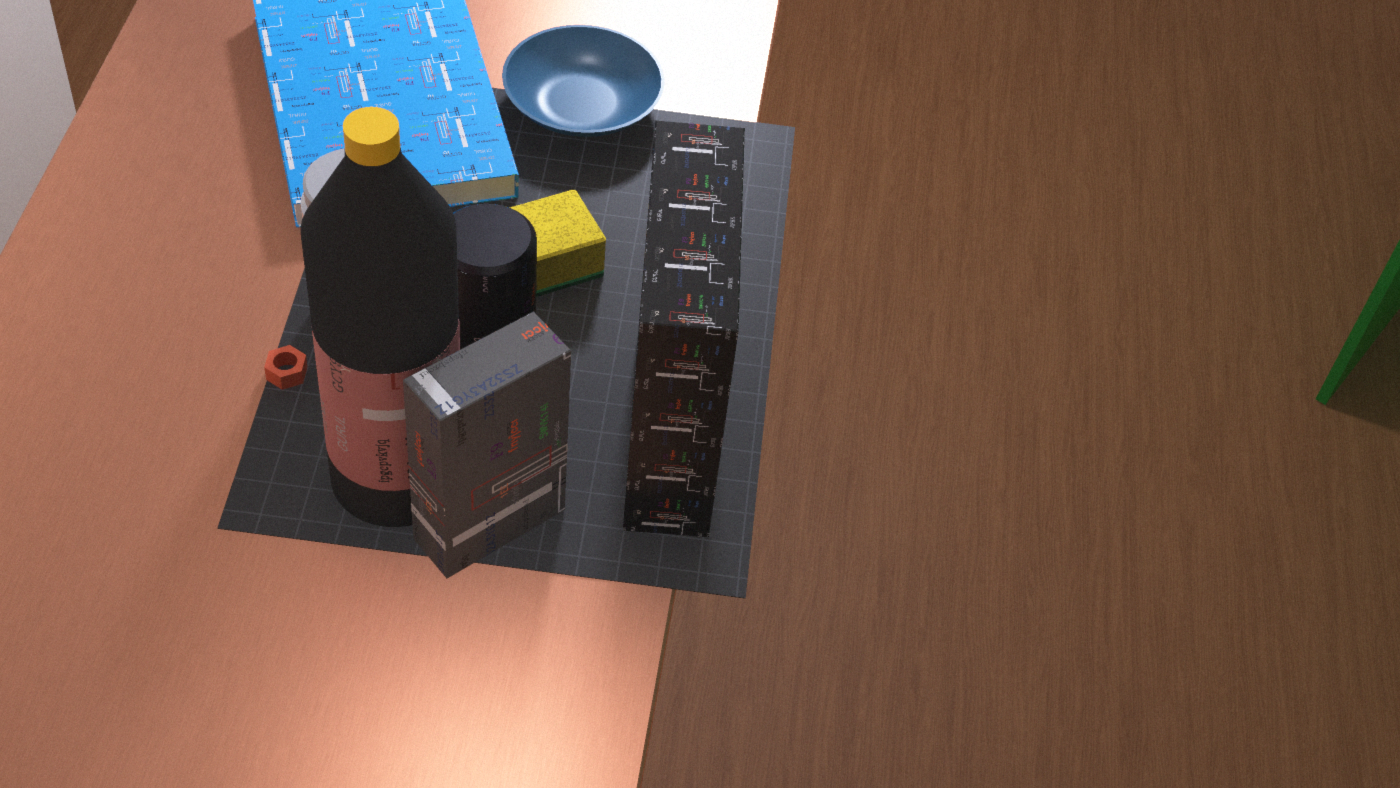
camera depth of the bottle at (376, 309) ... 1.0 m
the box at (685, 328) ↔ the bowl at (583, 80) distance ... 0.5 m
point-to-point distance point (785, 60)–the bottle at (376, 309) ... 1.7 m
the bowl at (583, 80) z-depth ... 1.5 m
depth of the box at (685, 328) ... 1.1 m
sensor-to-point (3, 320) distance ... 1.3 m
